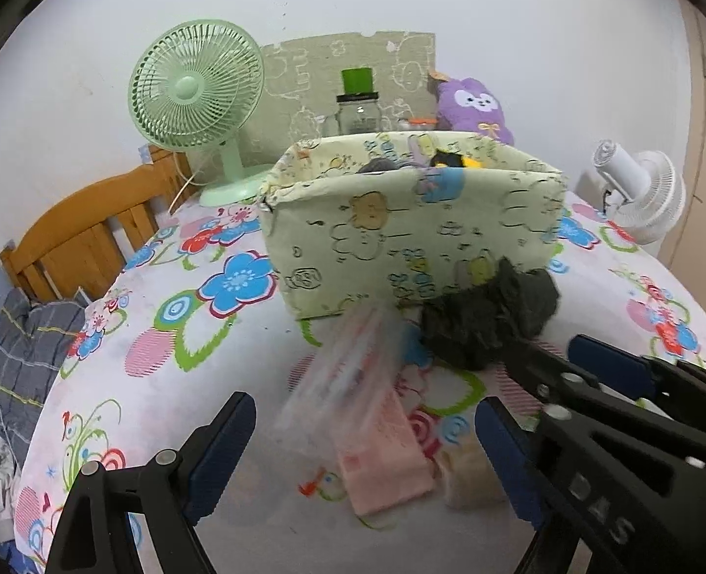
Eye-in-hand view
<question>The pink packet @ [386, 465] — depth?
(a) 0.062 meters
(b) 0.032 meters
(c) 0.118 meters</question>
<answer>(c)</answer>
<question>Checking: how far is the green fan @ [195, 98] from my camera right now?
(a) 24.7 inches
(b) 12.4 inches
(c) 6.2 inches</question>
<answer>(b)</answer>
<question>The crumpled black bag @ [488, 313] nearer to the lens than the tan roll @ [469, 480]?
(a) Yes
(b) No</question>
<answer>(b)</answer>
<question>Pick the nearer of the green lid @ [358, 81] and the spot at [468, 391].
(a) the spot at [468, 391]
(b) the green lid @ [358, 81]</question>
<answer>(a)</answer>
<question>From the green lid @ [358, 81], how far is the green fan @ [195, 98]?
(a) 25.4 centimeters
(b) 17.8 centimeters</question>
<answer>(a)</answer>
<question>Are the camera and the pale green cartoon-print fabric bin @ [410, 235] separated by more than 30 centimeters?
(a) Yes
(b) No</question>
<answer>(b)</answer>
